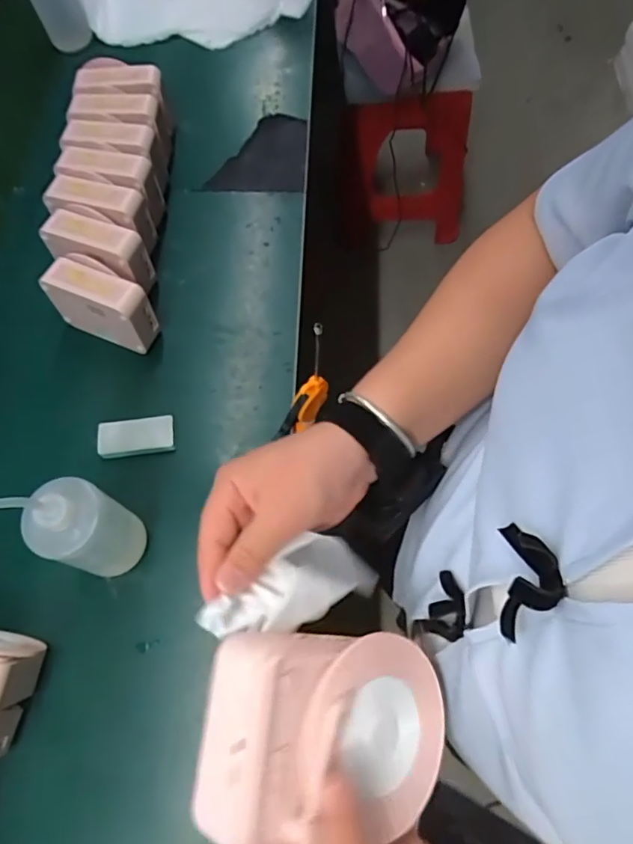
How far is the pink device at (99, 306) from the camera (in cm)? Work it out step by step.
Edge pixels: (39, 279), (159, 327)
Physical span ≈ 16.5 cm
Apparent span = √((159 - 39)² + (327 - 279)²) = 129 px
Focal length ≈ 550 px
Distance from the camera = focal length × physical span / apparent span = 550 × 16.5 / 129 = 70.3 cm
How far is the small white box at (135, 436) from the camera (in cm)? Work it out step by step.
Edge pixels: (96, 442), (174, 432)
Physical span ≈ 9.6 cm
Apparent span = √((174 - 96)² + (442 - 432)²) = 79 px
Distance from the camera = focal length × physical span / apparent span = 550 × 9.6 / 79 = 66.8 cm
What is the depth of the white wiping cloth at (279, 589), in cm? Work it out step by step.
Edge pixels: (201, 628), (356, 554)
Physical span ≈ 10.9 cm
Apparent span = √((356 - 201)² + (628 - 554)²) = 172 px
Distance from the camera = focal length × physical span / apparent span = 550 × 10.9 / 172 = 34.9 cm
